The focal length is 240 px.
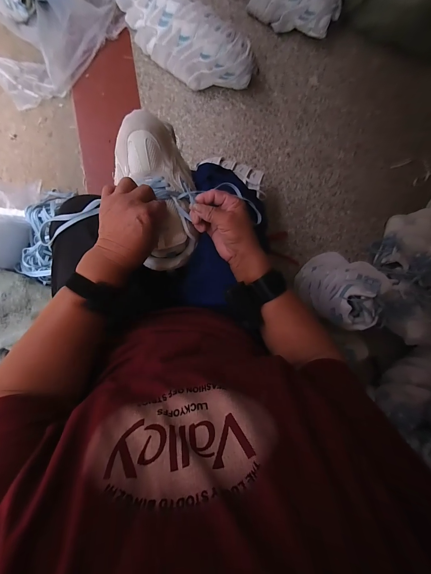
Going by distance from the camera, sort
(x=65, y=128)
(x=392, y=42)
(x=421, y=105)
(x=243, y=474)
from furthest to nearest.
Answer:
1. (x=421, y=105)
2. (x=392, y=42)
3. (x=65, y=128)
4. (x=243, y=474)

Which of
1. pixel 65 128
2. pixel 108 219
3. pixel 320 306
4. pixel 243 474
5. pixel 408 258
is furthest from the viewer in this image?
pixel 65 128

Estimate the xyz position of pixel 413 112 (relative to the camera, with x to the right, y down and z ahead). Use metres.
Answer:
(0.839, -0.741, 1.023)

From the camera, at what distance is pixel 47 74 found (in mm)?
778

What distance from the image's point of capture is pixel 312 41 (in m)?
0.879

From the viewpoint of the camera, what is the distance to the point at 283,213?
86.2cm

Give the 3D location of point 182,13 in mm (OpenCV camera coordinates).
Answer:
(-93, -776, 682)

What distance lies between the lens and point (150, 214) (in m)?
0.311

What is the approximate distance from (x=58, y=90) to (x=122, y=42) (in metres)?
0.262

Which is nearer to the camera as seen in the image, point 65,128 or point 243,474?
point 243,474

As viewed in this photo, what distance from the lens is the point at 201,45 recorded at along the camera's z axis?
69.7 cm

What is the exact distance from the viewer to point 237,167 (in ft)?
2.369

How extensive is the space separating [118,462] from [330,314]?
586 mm

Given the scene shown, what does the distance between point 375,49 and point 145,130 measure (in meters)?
1.104

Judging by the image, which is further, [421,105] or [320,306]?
[421,105]

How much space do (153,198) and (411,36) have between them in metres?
1.277

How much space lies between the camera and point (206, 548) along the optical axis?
0.487 ft

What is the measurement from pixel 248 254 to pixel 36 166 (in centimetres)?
88.3

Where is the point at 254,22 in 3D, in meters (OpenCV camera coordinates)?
(0.138, -0.932, 0.849)

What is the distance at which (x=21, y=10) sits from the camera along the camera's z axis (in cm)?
75.3

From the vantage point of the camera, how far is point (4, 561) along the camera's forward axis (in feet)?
0.410

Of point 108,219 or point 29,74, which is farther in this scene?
point 29,74

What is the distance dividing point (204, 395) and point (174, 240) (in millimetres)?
235
